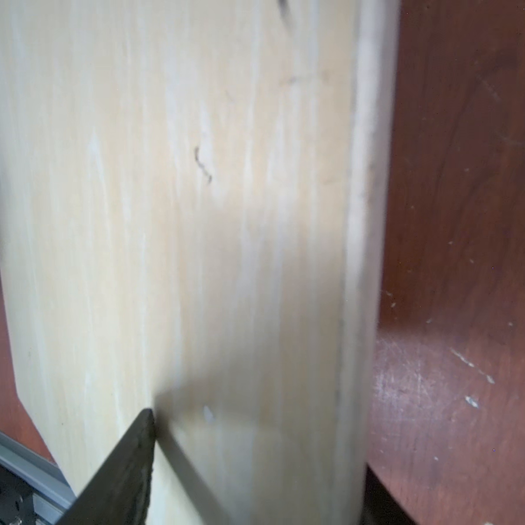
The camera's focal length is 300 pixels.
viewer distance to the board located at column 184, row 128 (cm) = 6
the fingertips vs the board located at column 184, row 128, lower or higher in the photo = lower
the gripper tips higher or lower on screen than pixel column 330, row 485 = higher
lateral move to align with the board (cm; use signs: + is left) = 1
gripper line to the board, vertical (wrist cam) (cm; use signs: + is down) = -8
